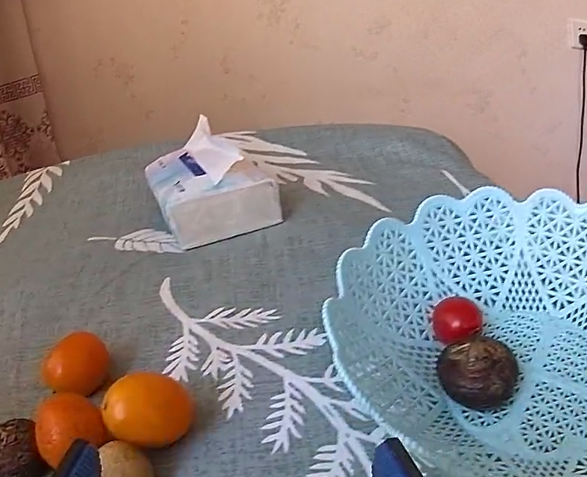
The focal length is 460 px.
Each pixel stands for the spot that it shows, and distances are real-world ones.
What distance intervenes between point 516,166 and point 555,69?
32.7 cm

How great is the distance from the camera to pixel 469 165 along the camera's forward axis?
51.0 centimetres

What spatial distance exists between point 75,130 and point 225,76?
16.69 inches

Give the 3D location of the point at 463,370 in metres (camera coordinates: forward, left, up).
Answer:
(0.199, -0.081, -0.058)

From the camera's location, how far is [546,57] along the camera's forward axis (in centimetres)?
110.7

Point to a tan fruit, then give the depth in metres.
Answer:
(126, 471), 0.166 metres

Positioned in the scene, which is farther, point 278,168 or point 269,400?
point 278,168

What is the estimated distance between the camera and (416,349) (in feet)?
0.781

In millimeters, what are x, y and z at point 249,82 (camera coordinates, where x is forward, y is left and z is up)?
(1120, 99, 397)

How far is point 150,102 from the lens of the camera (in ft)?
3.672

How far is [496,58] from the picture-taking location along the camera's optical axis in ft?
3.648

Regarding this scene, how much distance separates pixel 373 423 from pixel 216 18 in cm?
107.5

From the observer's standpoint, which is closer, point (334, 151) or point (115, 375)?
point (115, 375)

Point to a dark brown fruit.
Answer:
[476, 374]

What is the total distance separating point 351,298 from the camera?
0.231 metres

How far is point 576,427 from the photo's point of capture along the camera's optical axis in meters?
0.179

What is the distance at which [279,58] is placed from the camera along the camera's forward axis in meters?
1.097

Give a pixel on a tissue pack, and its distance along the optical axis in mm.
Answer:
(210, 201), 360 mm

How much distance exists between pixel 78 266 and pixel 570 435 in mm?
368

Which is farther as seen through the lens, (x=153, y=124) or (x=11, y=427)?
(x=153, y=124)
